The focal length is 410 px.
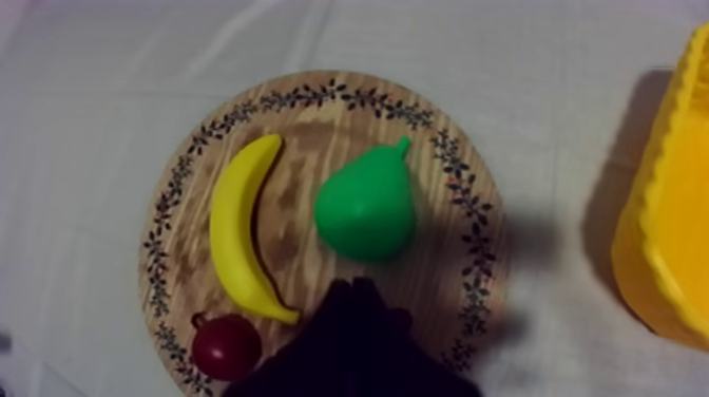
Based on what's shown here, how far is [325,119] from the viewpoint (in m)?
0.327

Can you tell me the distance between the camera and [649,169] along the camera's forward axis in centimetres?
18.5

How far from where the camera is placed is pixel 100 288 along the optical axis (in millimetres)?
338

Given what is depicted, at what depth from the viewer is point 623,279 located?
22.9 centimetres

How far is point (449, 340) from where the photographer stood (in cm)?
26.2

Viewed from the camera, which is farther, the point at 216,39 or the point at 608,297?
the point at 216,39

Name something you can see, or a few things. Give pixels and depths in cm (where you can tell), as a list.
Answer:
- pear [366,208]: 26.0 cm
- dark wedge [355,285]
- basket wall [675,211]: 26.0 cm
- banana [241,243]: 28.9 cm

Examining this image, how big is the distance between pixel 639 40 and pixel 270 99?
349mm

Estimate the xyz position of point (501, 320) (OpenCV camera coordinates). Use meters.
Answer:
(0.095, 0.085, 0.270)

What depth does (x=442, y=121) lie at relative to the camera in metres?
0.300

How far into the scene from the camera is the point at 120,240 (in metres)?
0.347

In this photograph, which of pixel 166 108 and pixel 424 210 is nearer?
pixel 424 210

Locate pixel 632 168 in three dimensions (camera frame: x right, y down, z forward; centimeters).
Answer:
(21.2, -2.5, 27.8)

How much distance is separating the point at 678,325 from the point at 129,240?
1.438ft

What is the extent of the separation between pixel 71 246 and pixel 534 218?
17.81 inches

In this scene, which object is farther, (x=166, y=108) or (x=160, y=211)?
(x=166, y=108)

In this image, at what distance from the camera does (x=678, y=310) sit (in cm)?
15.6

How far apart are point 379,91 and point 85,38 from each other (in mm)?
458
